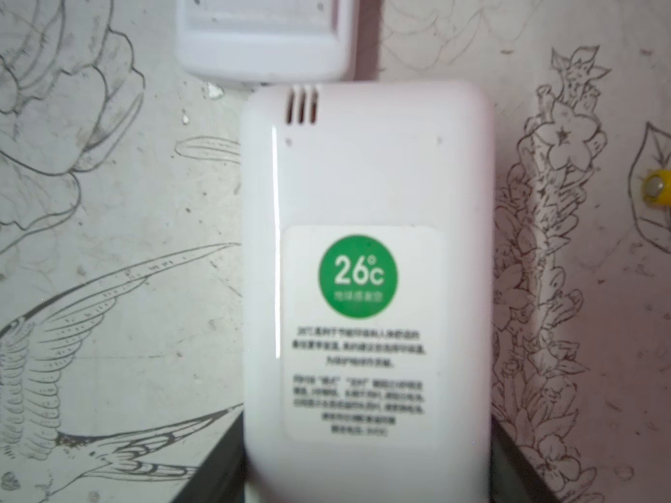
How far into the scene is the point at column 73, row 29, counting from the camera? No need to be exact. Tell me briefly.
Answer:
I'd estimate 0.12 m.
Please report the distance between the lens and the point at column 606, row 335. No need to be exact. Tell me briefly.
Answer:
The depth is 0.11 m.
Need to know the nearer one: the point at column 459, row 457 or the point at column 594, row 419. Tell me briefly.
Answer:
Pretty sure it's the point at column 459, row 457.
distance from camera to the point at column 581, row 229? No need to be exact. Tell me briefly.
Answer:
Its depth is about 0.10 m.
